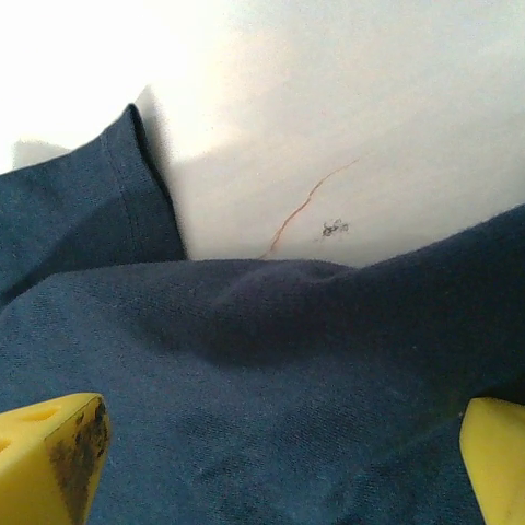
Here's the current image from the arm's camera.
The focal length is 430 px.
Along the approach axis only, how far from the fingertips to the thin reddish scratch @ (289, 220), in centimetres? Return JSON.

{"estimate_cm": 3.9}

